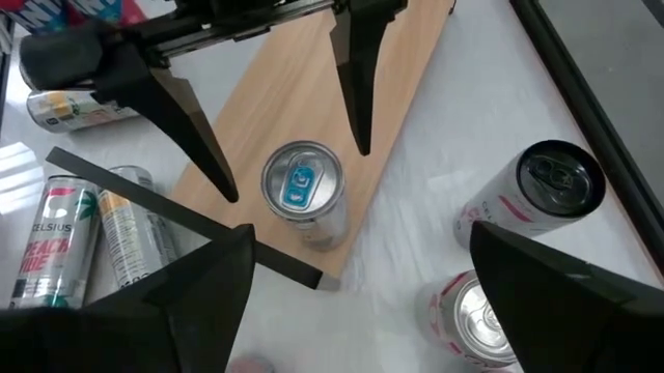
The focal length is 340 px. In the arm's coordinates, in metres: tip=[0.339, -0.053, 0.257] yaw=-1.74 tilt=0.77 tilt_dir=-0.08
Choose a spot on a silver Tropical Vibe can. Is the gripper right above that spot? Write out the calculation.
Silver Tropical Vibe can: at (460, 325)
Spot straight below the gripper: (363, 302)
Gap right in the image ≈ 0.065 m
Gap up in the image ≈ -0.024 m
Image right, in the arm's axes = (cos(yaw), sin(yaw)) = (cos(-1.74), sin(-1.74)) = (-0.168, -0.986)
Image up, in the arm's axes = (-sin(yaw), cos(yaw)) = (0.986, -0.168)
Move = gap right × image right + gap up × image up = 0.065 × (-0.168, -0.986) + (-0.024) × (0.986, -0.168) = (-0.035, -0.060) m
Goal = tip + move = (0.339, -0.053) + (-0.035, -0.060) = (0.304, -0.113) m
Length of the move = √((-0.035)² + (-0.060)²) = 0.069 m
Lined up (within 0.02 m)? 0.069 ≥ 0.02, so no
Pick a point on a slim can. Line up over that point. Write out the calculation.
Slim can: at (52, 281)
Spot straight below the gripper: (363, 302)
Gap right in the image ≈ -0.311 m
Gap up in the image ≈ 0.018 m
Image right, in the arm's axes = (cos(yaw), sin(yaw)) = (cos(-1.74), sin(-1.74)) = (-0.168, -0.986)
Image up, in the arm's axes = (-sin(yaw), cos(yaw)) = (0.986, -0.168)
Move = gap right × image right + gap up × image up = -0.311 × (-0.168, -0.986) + 0.018 × (0.986, -0.168) = (0.070, 0.304) m
Goal = tip + move = (0.339, -0.053) + (0.070, 0.304) = (0.409, 0.251) m
Length of the move = √(0.070² + 0.304²) = 0.312 m
Already lined up (within 0.02 m)? 0.312 ≥ 0.02, so no
